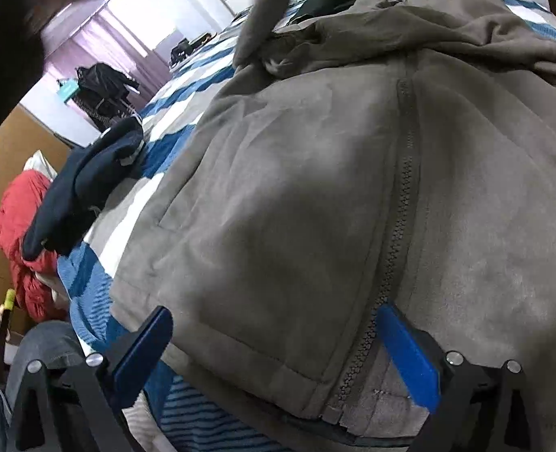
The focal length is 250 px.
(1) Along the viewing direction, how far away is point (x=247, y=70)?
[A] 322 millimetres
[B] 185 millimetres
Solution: A
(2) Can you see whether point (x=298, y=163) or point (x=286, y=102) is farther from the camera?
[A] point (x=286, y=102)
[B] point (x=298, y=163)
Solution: A
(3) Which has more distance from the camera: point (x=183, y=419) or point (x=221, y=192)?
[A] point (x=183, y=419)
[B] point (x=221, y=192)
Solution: B
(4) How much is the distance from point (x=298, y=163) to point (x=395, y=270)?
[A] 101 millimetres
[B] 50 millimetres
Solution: A
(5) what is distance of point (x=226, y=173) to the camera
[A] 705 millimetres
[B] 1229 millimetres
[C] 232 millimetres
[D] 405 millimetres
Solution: C
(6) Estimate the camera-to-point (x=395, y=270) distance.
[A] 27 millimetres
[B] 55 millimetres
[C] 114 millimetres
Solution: C
